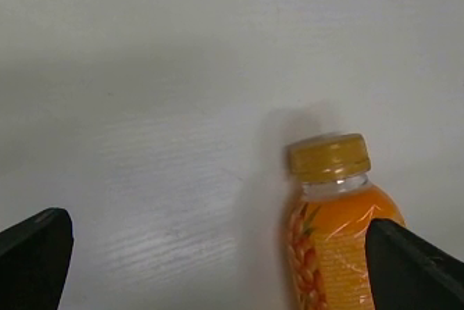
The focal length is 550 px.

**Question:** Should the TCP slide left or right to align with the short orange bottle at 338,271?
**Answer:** Right

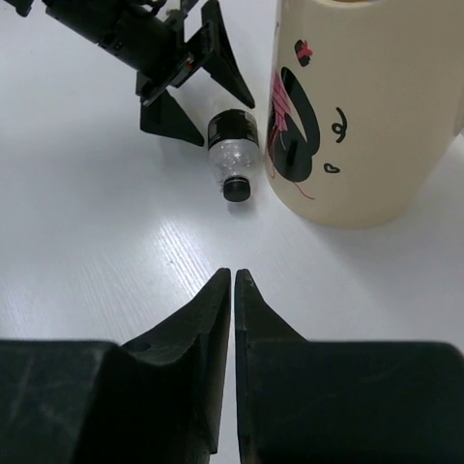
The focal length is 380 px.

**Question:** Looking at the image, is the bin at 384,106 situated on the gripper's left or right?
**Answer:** Right

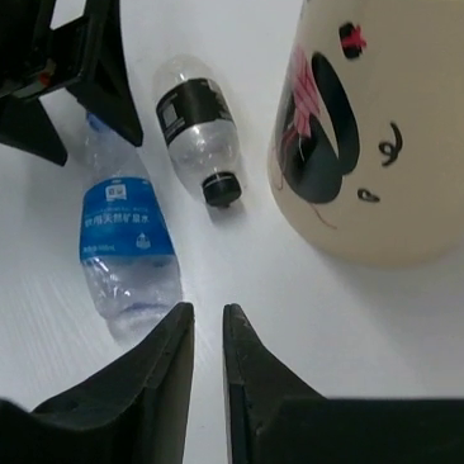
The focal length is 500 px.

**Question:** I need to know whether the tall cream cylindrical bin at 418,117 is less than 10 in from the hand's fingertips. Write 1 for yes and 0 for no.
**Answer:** 1

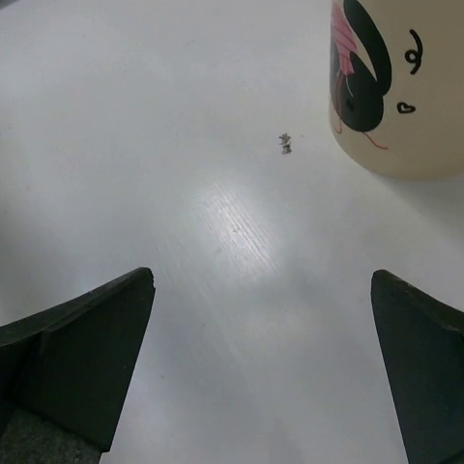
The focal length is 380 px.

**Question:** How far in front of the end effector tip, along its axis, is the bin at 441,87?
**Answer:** 7.7 in

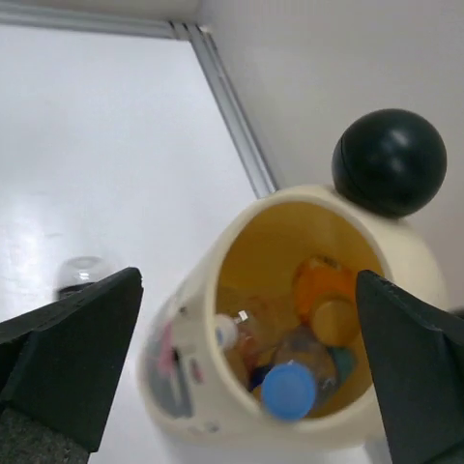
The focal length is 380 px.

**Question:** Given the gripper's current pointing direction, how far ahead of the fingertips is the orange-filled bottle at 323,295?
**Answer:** 3.1 in

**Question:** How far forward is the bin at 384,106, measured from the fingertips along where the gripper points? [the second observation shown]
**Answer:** 6.7 in

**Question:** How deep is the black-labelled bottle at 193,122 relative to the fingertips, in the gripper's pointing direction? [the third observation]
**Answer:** 10.5 in

